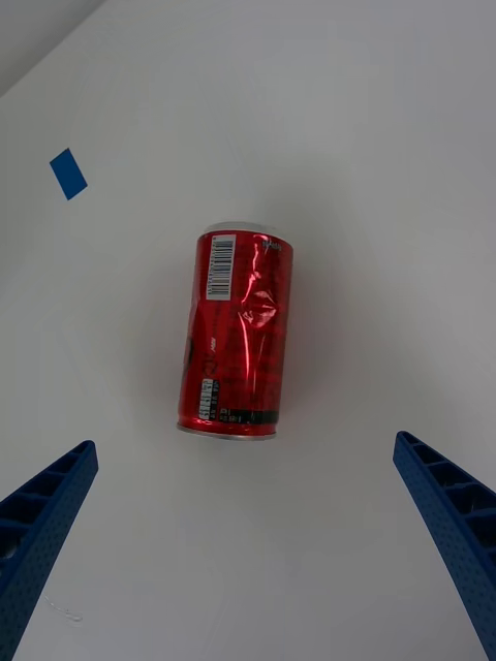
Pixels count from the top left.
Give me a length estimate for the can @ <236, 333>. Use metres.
Maybe 0.101 metres.

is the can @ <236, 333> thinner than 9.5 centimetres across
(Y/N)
Y

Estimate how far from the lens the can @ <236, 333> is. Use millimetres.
Somewhere near 192 millimetres.

